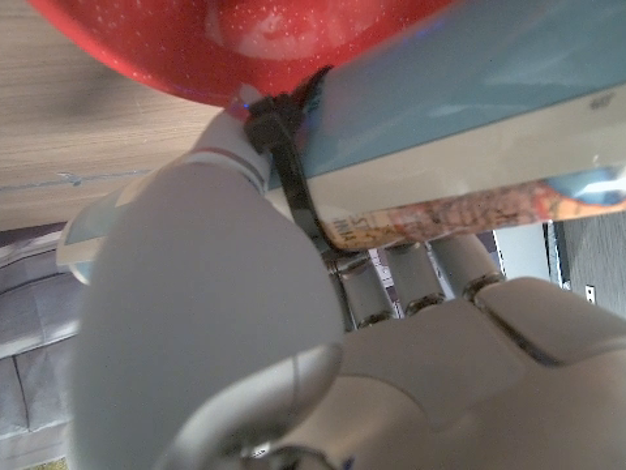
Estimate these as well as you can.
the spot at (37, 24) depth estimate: 18 centimetres
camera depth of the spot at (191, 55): 16 centimetres
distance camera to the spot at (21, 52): 19 centimetres
